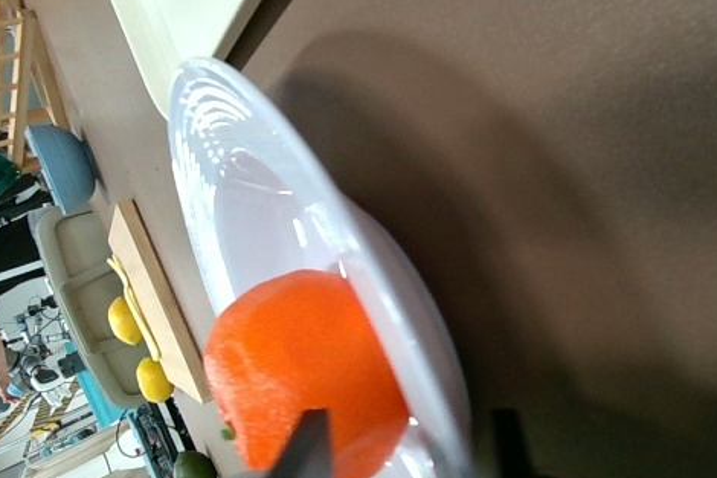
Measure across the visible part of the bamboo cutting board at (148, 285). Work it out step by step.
True size ≈ 23.6 cm
Endpoints: (115, 208), (198, 401)
Size in pixels = √((198 - 115)² + (401 - 208)²) = 210 px
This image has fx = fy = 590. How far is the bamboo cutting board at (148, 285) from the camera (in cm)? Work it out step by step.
Depth = focal length × true size / size in pixels = 590 × 23.6 / 210 = 66.3 cm
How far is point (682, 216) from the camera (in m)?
0.103
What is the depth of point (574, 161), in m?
0.119
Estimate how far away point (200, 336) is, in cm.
59.0
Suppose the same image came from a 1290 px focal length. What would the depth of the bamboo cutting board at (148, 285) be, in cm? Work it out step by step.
Depth = focal length × true size / size in pixels = 1290 × 23.6 / 210 = 145.0 cm
